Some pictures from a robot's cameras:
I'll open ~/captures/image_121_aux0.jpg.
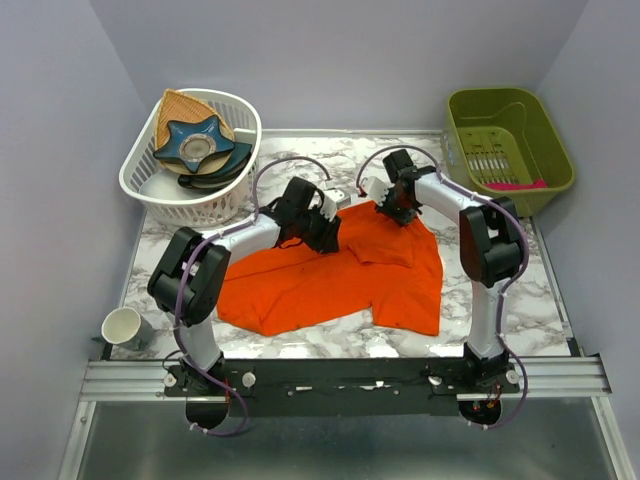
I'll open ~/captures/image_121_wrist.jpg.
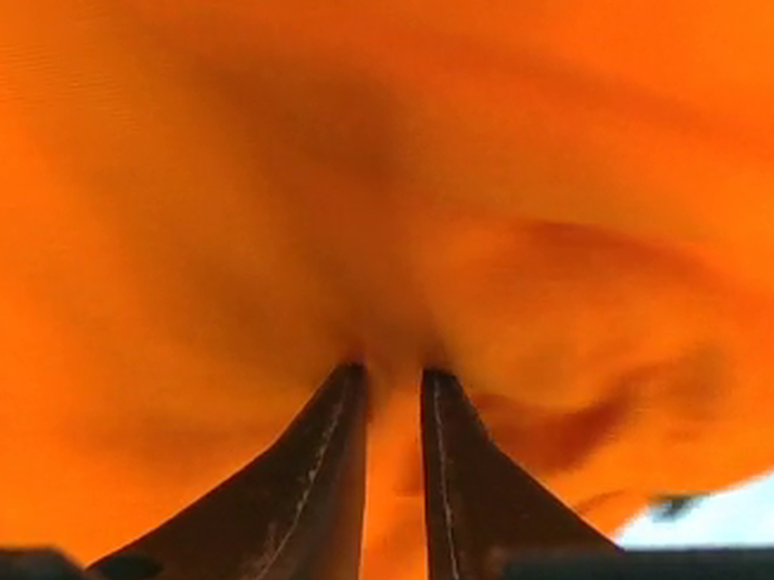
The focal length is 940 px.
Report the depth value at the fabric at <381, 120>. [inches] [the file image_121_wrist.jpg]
About 4.7 in.
